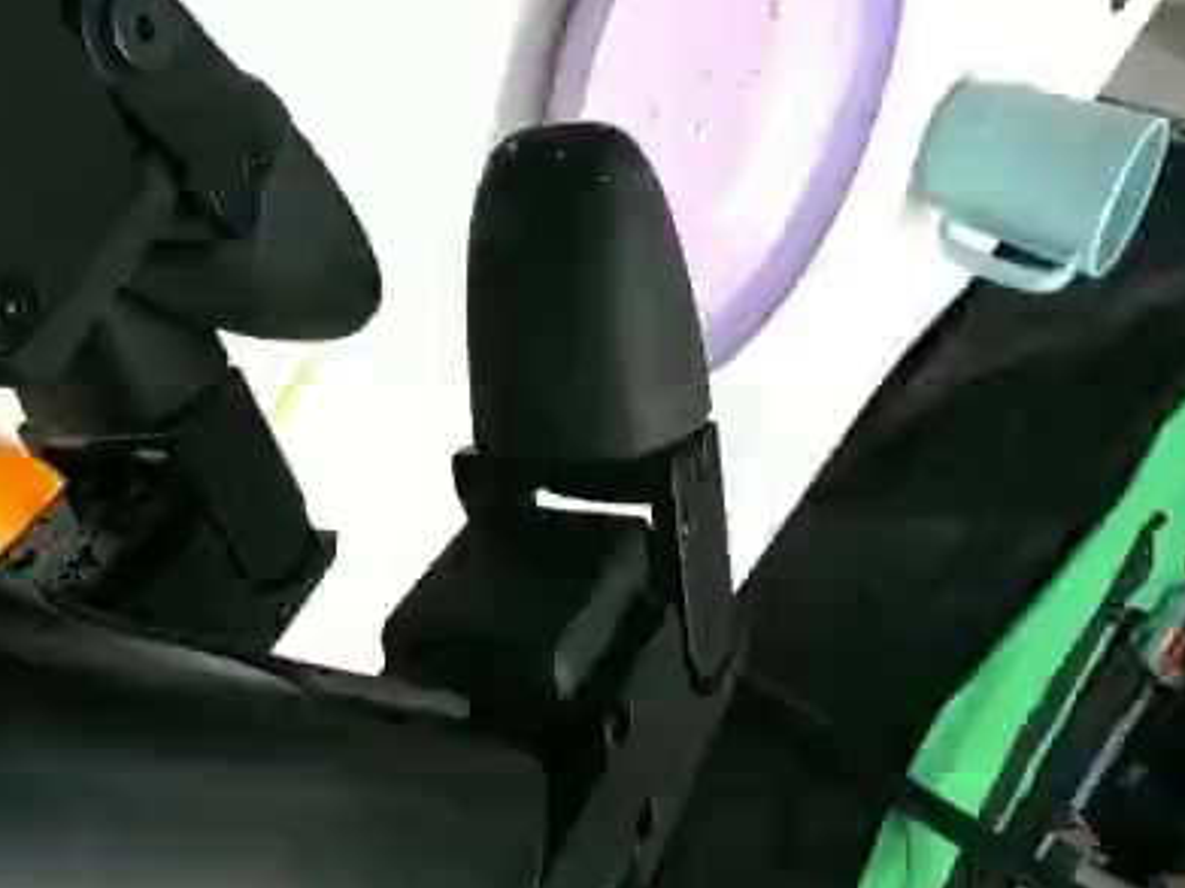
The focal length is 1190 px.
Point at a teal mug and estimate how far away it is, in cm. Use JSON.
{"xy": [1034, 177], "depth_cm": 54.3}
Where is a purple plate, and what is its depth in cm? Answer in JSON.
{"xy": [750, 40], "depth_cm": 40.0}
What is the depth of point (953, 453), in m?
0.960
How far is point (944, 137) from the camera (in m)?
0.564
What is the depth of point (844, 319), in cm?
58.3
